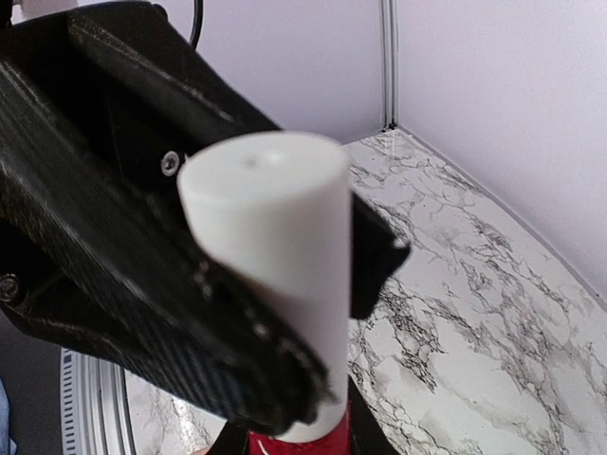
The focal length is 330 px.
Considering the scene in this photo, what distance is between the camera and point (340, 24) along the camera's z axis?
0.638m

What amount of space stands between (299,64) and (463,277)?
53.9cm

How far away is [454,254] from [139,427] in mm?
531

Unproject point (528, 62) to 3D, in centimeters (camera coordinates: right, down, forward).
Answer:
(38.2, -26.6, 39.5)

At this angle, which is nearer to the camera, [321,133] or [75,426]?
[75,426]

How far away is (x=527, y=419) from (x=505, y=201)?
0.417 m

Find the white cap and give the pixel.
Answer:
(275,256)

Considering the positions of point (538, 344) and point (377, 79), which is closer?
point (538, 344)

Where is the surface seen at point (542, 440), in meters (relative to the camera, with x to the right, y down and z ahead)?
(0.298, 0.260, 0.254)

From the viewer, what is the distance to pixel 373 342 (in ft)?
1.319

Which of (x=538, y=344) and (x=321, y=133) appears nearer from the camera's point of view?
(x=538, y=344)

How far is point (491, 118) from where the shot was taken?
524 mm

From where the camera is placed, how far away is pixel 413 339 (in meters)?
0.394

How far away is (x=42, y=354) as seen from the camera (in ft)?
1.441

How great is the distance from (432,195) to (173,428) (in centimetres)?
57.8

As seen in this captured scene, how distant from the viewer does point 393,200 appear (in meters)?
0.592

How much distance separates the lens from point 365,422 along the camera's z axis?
6.8 cm

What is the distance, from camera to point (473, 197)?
0.566 m
